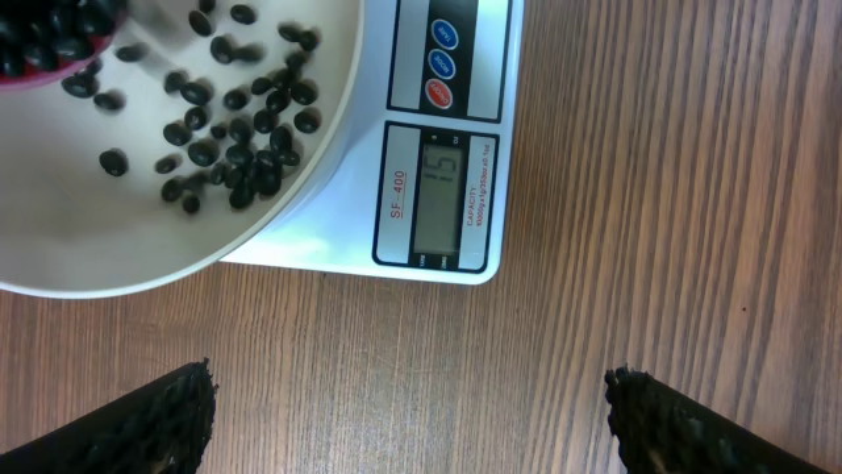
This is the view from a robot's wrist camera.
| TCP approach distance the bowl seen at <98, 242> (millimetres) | 74 |
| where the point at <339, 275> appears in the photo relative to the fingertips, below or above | above |
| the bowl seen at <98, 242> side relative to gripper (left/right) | left |
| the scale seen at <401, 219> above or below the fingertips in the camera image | above |
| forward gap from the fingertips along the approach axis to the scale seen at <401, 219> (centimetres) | 11.5 |
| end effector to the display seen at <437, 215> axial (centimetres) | 11.7 |
